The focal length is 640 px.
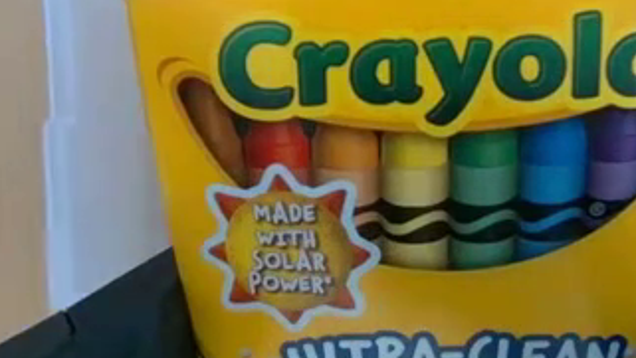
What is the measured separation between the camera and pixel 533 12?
0.208 ft

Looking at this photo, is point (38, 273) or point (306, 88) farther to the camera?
point (38, 273)

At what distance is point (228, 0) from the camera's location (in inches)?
2.60

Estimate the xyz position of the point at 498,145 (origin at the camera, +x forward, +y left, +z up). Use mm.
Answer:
(69, -20, 4)

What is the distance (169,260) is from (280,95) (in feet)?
0.112

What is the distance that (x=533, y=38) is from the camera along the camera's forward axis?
0.212ft

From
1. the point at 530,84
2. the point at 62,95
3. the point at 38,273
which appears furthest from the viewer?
the point at 38,273

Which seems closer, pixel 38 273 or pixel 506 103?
pixel 506 103

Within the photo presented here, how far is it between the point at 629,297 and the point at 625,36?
0.032m

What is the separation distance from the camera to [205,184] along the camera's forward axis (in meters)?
0.075

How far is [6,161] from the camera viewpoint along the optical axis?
0.188 metres

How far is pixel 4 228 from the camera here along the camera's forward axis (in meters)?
0.189

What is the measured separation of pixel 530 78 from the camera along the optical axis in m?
0.066

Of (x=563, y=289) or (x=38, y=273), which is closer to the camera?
(x=563, y=289)

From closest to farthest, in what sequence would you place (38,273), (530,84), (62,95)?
(530,84) < (62,95) < (38,273)

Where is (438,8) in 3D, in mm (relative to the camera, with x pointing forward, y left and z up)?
(64, -12, 17)

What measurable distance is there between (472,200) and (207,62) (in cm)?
3.3

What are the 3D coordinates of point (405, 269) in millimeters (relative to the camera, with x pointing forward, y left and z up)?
(76, -10, -11)

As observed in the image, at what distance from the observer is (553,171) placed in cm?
7.0

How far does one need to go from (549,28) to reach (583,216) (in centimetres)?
2.2

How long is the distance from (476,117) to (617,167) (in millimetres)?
17

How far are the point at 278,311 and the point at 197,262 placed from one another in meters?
0.012

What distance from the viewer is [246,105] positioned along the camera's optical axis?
0.070 m
